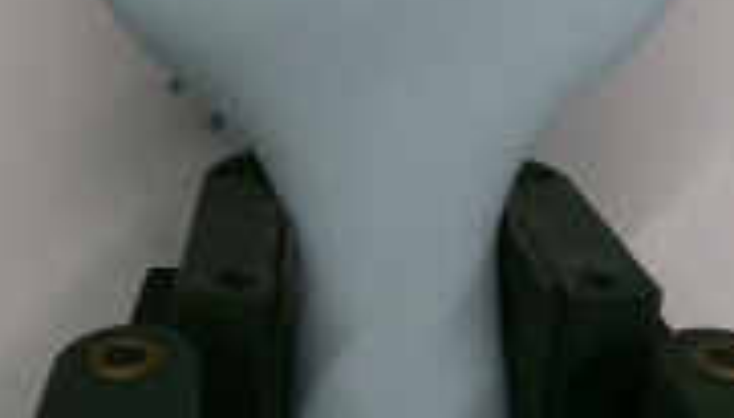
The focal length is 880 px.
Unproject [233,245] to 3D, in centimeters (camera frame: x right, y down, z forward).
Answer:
(-1.2, 0.3, 8.1)

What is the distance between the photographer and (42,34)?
0.126m

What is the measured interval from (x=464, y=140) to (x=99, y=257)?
56 millimetres

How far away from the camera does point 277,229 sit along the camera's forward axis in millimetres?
86

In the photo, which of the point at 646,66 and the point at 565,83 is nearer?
the point at 565,83

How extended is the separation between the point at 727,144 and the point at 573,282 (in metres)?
0.062

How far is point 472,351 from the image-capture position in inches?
3.33

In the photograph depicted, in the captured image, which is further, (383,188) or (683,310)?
(683,310)

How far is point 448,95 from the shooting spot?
0.270 ft

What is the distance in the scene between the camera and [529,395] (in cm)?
8.1

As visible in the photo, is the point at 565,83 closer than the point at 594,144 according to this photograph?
Yes

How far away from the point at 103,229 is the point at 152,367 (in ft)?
0.168

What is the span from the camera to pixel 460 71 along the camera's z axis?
0.082 meters

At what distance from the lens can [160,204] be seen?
11.8cm

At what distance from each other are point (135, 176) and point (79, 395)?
0.057 meters

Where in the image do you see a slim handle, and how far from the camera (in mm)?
[387, 411], 81 mm

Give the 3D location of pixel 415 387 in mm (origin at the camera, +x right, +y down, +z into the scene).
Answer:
(4, 17, 82)

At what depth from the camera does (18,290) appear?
0.367 feet
